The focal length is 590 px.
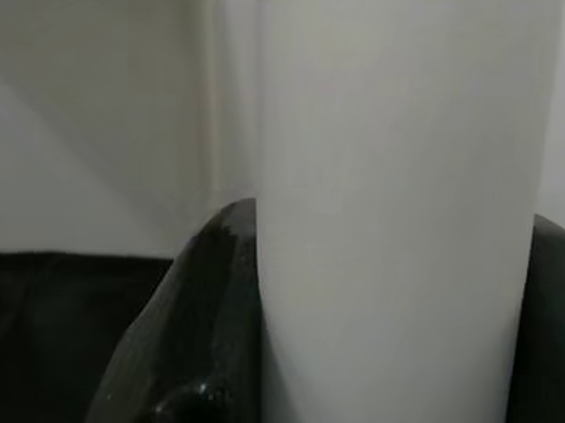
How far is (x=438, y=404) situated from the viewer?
65 mm

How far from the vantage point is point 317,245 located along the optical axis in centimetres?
6.1

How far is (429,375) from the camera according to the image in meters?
0.064

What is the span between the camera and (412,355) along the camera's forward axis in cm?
6.3

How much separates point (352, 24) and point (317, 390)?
3.9 centimetres

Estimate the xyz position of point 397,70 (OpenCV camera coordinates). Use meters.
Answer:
(0.011, -0.014, 0.055)

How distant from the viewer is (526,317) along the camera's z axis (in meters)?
0.067

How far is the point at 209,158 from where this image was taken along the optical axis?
0.614 m

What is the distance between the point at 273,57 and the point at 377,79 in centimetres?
1.2

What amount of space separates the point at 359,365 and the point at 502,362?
0.017 metres

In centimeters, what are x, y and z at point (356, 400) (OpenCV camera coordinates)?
(0.8, 2.0, 6.5)

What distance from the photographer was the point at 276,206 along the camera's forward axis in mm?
63

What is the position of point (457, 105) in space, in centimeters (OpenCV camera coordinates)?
(1.7, -1.0, 5.6)

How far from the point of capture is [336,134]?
0.190ft

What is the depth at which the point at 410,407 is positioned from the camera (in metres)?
0.065

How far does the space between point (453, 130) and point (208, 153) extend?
0.566m

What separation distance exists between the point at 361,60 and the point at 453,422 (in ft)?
0.134
